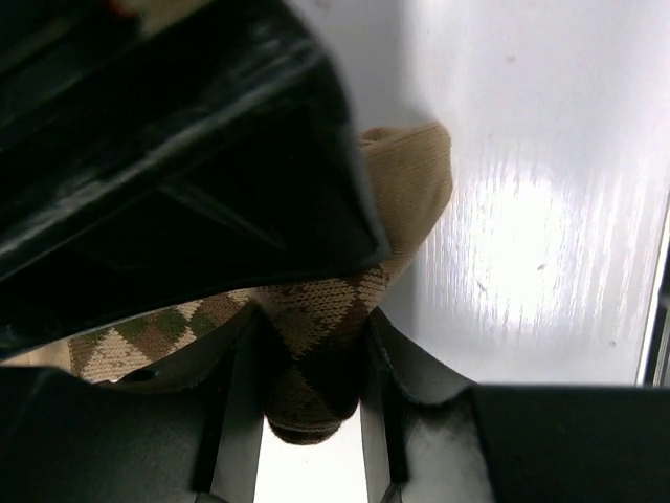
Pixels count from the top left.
Check if the spot at (510, 274) is closer to camera than the spot at (297, 373). True or false?
False.
Tell me the depth offset from the spot at (315, 212) to the spot at (421, 254). Measure in inches. Number only.
2.4
does the spot at (620, 195) exceed 3.3 inches in distance from the camera
True or false?
True.
Estimate how far from the lens the spot at (363, 72) is. Measure in inches. Number only.
5.2
Give the 3D distance separating the spot at (297, 373) and the spot at (510, 274). Measure in inches. Number only.
3.1
Distance of the spot at (195, 310) from the lens? Measure in inches. Number only.
5.8
